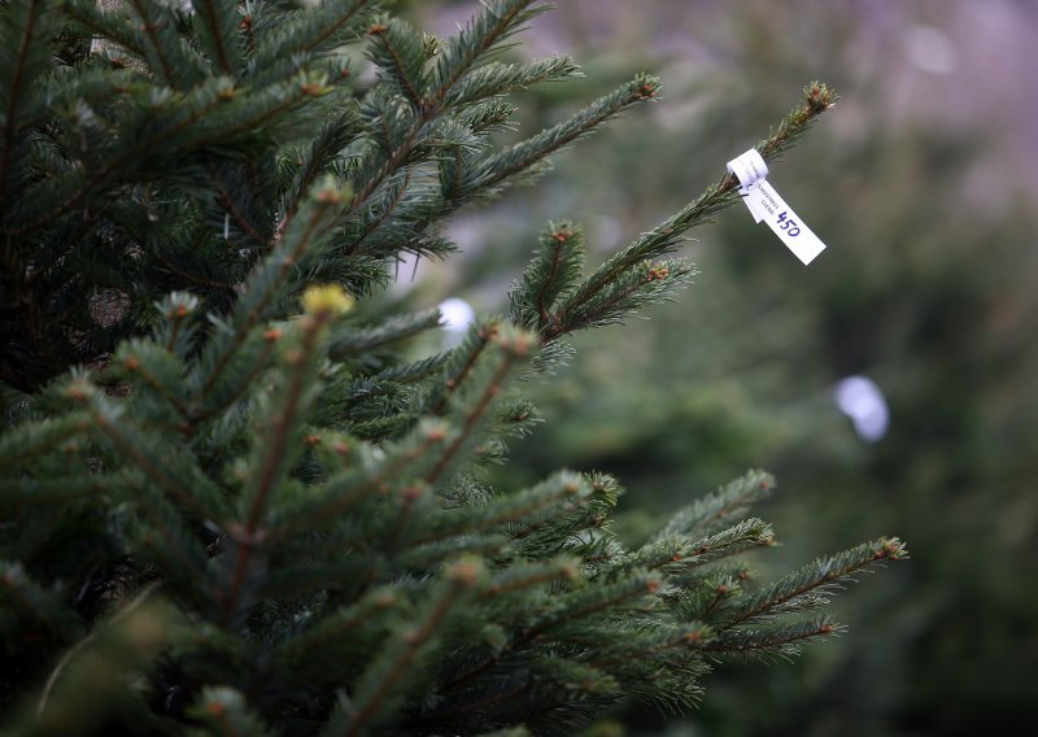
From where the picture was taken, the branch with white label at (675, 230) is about 86.6 centimetres away.
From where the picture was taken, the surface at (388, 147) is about 87.3 centimetres away.
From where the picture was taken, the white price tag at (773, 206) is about 90.9 centimetres away.
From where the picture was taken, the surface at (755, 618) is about 87.0 centimetres away.
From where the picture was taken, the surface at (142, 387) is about 75.1 centimetres away.
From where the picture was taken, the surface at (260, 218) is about 87.0 centimetres away.
